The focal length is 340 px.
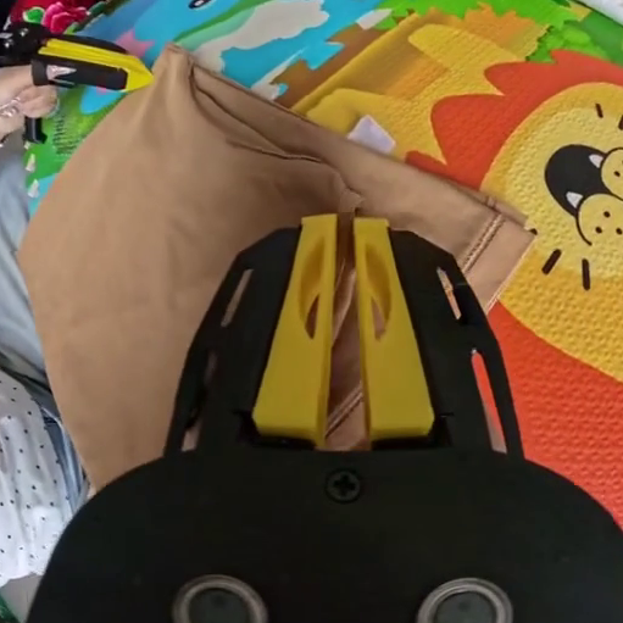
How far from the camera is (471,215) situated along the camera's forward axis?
246mm

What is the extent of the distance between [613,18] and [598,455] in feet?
1.803

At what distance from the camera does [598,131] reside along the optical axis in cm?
23.1

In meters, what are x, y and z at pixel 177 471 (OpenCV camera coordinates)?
(-0.024, 0.029, 0.057)

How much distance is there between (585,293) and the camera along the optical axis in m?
0.217

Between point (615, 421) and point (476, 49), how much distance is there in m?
0.414

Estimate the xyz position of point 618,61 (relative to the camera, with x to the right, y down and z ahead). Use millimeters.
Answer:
(381, -281, 229)

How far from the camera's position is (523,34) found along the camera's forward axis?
0.275 metres

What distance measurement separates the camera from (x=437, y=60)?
11.94 inches

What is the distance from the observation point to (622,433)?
186 millimetres

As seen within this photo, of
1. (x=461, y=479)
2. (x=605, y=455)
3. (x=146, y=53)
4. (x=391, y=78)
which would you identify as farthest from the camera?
(x=146, y=53)

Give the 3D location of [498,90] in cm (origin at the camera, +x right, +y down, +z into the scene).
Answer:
(19.8, -22.5, 27.3)

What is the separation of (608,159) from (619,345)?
17.9cm

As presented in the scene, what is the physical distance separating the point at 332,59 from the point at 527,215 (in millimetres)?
307

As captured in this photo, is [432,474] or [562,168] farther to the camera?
[562,168]

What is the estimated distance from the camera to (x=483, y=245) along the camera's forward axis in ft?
0.791

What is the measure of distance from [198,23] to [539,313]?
69.9cm

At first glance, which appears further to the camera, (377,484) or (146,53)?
(146,53)

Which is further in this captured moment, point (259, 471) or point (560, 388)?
point (560, 388)

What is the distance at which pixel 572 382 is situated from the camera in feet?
0.687

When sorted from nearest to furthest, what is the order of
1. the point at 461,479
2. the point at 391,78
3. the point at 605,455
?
the point at 461,479 < the point at 605,455 < the point at 391,78

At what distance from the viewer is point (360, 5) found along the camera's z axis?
14.31 inches

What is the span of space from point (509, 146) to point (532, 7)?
28.6 centimetres
